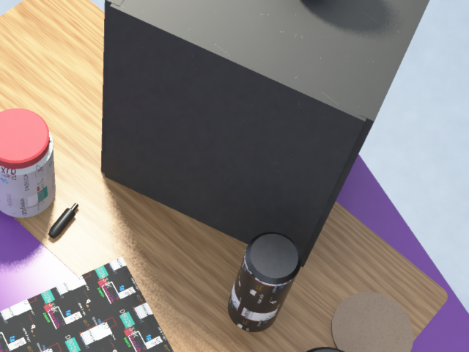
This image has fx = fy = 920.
Comparing how far point (x=54, y=130) and the can @ (x=264, y=281) are from the camera, the nearer is the can @ (x=264, y=281).
Between point (x=232, y=64) and the jar @ (x=26, y=163), the more distant from the lens is the jar @ (x=26, y=163).
The estimated depth of point (x=220, y=221) from the camera is 0.988 m.
Looking through the camera, the plug @ (x=63, y=221) is about 0.974 m away.
The camera depth at point (x=29, y=106) is 1.053 m.
Looking through the camera, point (x=48, y=134) is about 0.904 m away.
The estimated depth of point (x=190, y=245) from the camera is 0.994 m.
